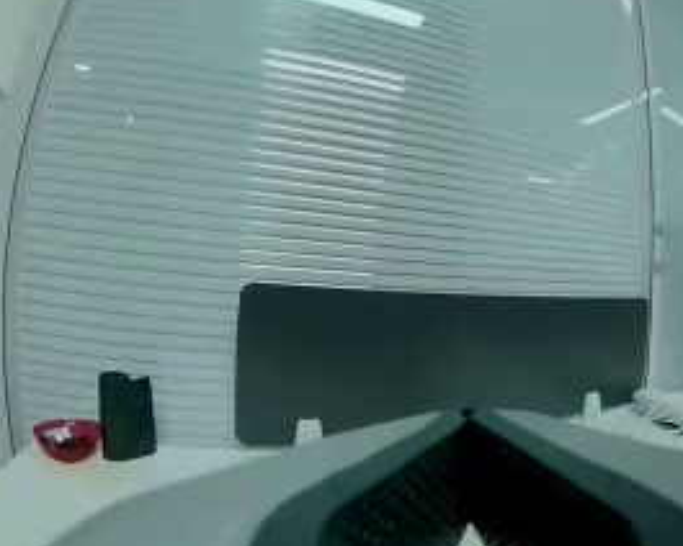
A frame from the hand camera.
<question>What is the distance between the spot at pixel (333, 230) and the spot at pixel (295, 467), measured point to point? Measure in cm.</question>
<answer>53.7 centimetres</answer>
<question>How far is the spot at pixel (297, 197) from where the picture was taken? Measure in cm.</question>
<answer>60.2 centimetres</answer>
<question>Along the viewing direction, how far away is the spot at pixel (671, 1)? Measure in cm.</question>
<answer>73.0 centimetres</answer>
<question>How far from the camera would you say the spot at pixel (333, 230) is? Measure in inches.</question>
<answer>24.1 inches</answer>
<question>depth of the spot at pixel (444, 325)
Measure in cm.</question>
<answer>61.2 centimetres</answer>
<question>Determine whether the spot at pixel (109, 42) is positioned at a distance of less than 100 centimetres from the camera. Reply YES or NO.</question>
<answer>YES</answer>
